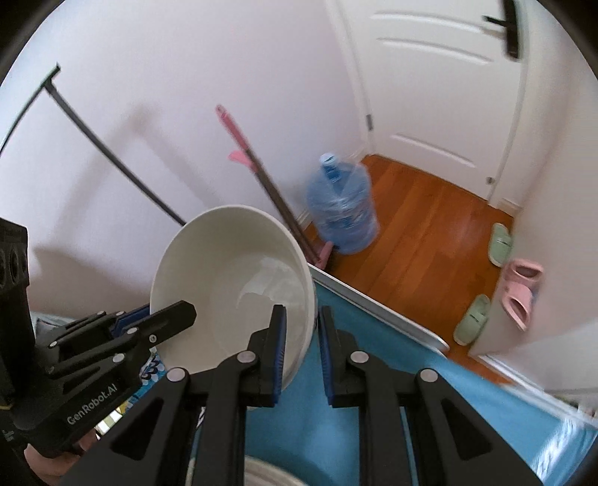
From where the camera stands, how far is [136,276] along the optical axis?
63.8cm

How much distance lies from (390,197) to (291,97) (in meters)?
0.70

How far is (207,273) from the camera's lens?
166 mm

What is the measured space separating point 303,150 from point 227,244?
895 millimetres

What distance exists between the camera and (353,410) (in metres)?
0.18

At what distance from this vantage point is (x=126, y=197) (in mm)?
515

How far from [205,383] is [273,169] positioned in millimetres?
894

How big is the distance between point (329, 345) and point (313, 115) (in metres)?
1.01

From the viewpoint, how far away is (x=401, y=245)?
3.215ft

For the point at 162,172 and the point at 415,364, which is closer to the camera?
the point at 415,364

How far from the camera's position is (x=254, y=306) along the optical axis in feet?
0.54

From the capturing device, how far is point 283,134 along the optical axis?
81.4 centimetres

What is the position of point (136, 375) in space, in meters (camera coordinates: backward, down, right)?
(-0.083, 0.061, -0.082)

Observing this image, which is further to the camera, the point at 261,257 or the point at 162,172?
the point at 162,172

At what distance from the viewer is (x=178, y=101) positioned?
0.48 meters

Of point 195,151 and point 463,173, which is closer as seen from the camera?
point 195,151

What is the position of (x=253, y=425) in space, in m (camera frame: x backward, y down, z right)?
(-0.201, 0.192, -0.051)
